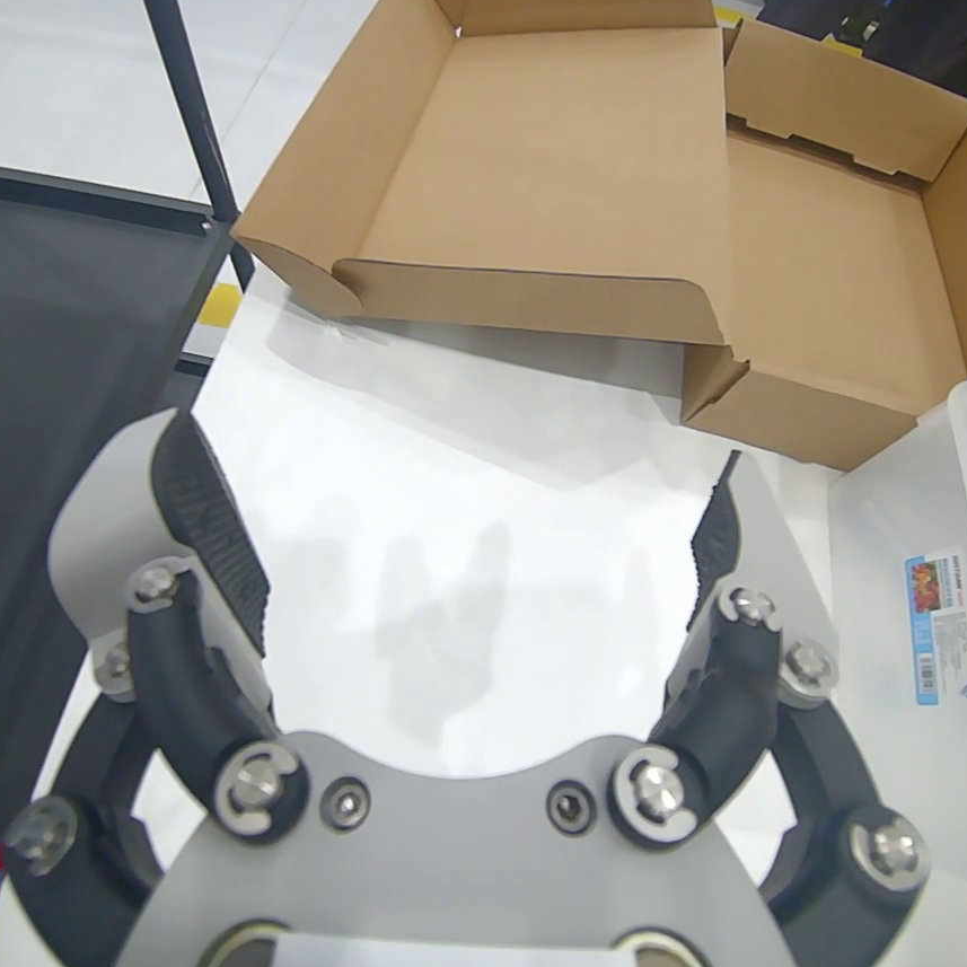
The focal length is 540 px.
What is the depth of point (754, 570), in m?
0.091
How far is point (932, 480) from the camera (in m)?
0.223
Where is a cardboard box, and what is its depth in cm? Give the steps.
Location: (509, 152)
Endpoints: (304, 117), (725, 147)
Apparent size = √((725 - 304)² + (147 - 117)²) = 422 px
Real size ≈ 24.5 cm
Depth = focal length · real size / apparent size = 540 · 24.5 / 422 = 31.4 cm
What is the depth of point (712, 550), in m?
0.103
